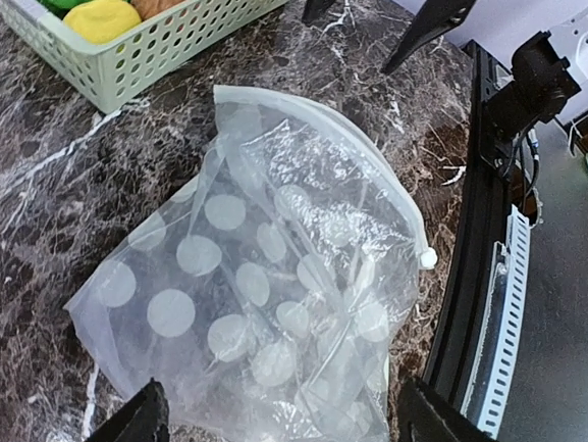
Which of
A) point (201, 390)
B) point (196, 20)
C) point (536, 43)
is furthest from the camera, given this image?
point (536, 43)

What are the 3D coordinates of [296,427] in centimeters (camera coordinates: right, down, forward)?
(0.3, 14.2, 21.4)

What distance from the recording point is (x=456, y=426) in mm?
64

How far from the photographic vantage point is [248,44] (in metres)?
0.323

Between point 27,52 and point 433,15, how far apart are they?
337mm

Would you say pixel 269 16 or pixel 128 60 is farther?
pixel 269 16

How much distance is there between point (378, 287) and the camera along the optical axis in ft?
0.819

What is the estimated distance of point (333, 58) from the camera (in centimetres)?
35.9

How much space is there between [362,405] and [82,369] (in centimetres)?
19.6

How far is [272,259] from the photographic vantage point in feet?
0.795

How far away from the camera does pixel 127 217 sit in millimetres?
225

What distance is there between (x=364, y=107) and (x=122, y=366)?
316 millimetres

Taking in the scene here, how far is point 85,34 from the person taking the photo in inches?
7.81

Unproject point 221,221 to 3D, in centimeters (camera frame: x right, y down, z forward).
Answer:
(-5.0, 0.0, 23.8)

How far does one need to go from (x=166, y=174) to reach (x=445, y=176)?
0.283m

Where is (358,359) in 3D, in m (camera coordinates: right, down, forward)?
(0.047, 0.101, 0.239)

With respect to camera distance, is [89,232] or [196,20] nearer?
[89,232]

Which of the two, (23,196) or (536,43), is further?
(536,43)

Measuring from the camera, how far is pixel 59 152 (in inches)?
8.64

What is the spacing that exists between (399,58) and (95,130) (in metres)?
0.225

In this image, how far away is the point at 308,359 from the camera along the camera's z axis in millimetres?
230

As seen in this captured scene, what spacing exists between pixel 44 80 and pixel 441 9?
0.308 meters

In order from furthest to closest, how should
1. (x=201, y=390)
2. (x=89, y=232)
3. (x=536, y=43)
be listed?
1. (x=536, y=43)
2. (x=89, y=232)
3. (x=201, y=390)
